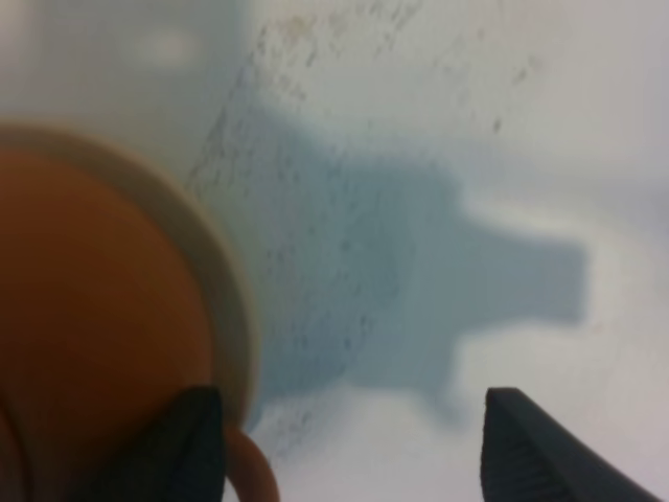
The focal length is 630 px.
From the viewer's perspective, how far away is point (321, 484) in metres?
0.17

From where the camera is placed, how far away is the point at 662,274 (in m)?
0.15

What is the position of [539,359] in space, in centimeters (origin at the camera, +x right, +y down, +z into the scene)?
(5.0, 2.7, 15.4)

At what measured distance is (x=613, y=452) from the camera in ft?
0.51

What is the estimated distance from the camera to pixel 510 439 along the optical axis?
0.336 feet

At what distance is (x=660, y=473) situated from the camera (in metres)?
0.15

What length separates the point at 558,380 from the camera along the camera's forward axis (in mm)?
154

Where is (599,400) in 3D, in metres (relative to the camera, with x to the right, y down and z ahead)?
(0.064, 0.037, 0.154)

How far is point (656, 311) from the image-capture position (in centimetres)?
14.8

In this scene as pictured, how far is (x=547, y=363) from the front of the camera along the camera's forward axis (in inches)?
6.06

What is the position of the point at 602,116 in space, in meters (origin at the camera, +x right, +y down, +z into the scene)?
(0.060, -0.029, 0.143)

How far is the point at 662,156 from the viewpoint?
0.14 metres
